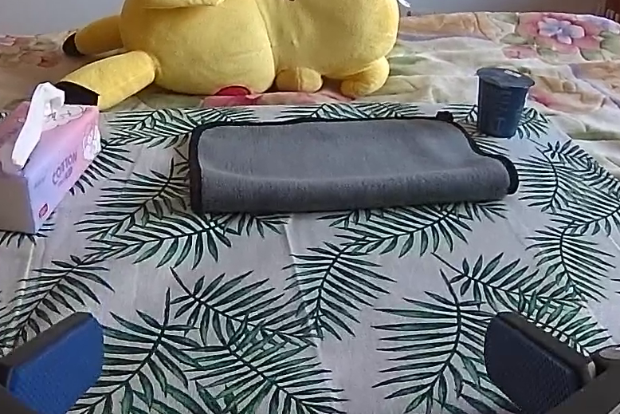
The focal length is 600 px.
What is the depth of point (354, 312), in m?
0.38
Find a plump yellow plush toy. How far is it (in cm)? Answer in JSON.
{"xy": [223, 7], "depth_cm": 72.8}
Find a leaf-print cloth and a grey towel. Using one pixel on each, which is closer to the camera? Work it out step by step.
Leaf-print cloth: pixel (250, 331), depth ≈ 36.3 cm
Grey towel: pixel (382, 162), depth ≈ 55.9 cm
Compare the depths: 36.3 < 55.9
Closer: leaf-print cloth
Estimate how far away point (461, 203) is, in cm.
51.1
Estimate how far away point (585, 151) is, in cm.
62.4
